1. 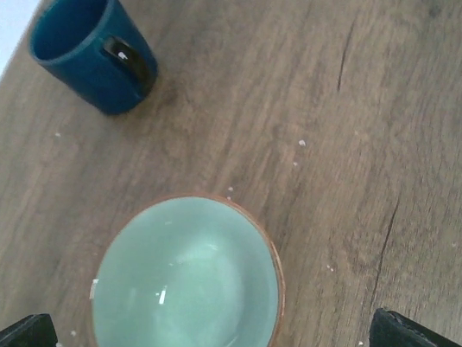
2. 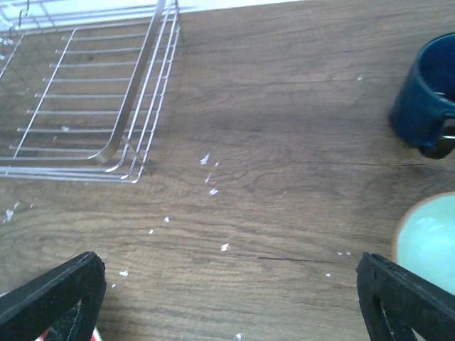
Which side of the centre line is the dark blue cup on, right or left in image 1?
Left.
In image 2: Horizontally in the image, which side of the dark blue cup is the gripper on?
Left.
